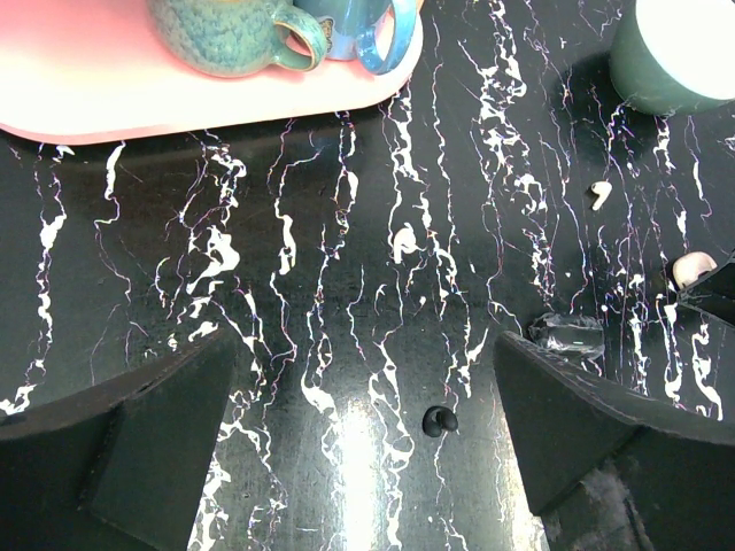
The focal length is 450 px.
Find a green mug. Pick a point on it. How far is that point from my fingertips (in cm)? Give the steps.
Where the fingertips would meet: at (363, 337), depth ≈ 14.9 cm
Green mug: at (221, 37), depth ≈ 31.3 cm
Ahead = object depth - fingertip depth = 31.3 - 14.9 = 16.4 cm
Right of the fingertips ≈ -10.3 cm
Down from the fingertips ≈ -19.1 cm
Straight-line distance = √(ahead² + right² + down²) = √(16.4² + (-10.3)² + (-19.1)²) = 27.2 cm
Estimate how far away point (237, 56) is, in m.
0.332
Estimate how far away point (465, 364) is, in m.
0.388
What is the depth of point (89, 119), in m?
0.337
